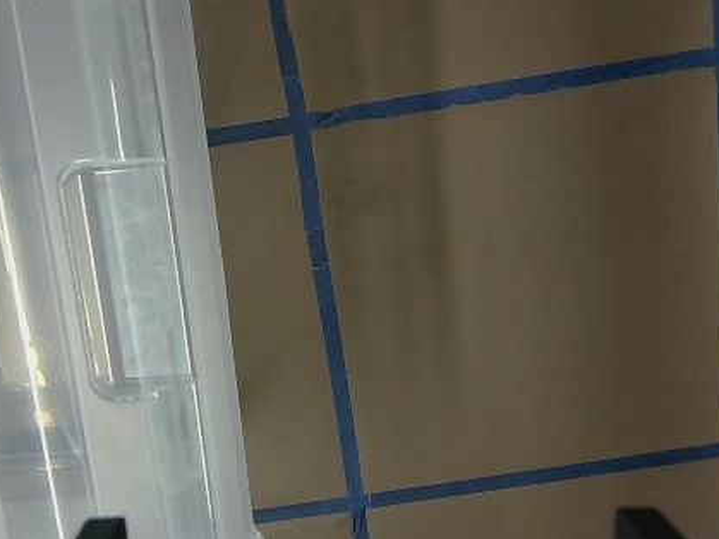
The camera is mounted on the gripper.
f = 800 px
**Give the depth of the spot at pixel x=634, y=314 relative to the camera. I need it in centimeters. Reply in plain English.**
From the viewpoint of this photo, the spot at pixel x=634, y=314 is 47.2 centimeters away.

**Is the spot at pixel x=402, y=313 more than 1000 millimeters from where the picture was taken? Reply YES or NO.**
NO.

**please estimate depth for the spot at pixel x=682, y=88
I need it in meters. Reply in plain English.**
In this image, the depth of the spot at pixel x=682, y=88 is roughly 0.442 meters.

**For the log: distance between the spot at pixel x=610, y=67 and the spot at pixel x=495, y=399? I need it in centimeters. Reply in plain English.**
Measured point to point, the spot at pixel x=610, y=67 and the spot at pixel x=495, y=399 are 19.8 centimeters apart.

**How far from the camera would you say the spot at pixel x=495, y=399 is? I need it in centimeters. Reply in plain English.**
From the viewpoint of this photo, the spot at pixel x=495, y=399 is 47.8 centimeters away.

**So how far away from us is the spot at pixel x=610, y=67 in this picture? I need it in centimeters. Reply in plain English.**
In camera coordinates, the spot at pixel x=610, y=67 has a depth of 43.7 centimeters.

